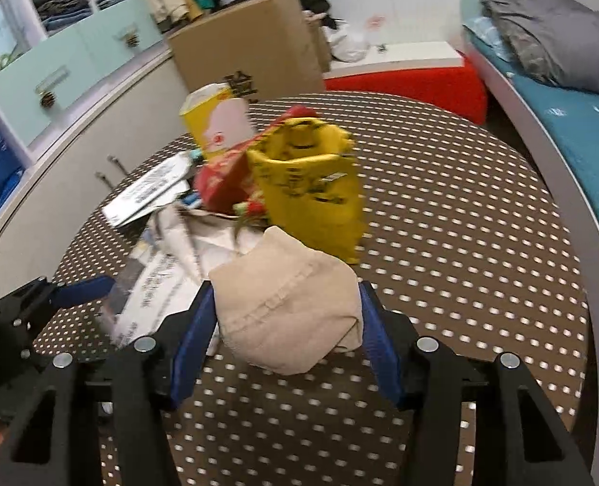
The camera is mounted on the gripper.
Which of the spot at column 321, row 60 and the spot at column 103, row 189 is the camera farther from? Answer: The spot at column 321, row 60.
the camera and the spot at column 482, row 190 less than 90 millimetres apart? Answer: No.
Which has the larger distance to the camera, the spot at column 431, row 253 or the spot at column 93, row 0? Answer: The spot at column 93, row 0.
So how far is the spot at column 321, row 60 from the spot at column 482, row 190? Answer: About 1231 millimetres.
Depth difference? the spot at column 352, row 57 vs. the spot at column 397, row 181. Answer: About 945 millimetres.
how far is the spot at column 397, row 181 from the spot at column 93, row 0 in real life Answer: About 1148 millimetres.
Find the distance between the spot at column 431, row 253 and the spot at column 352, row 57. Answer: About 1339 millimetres.
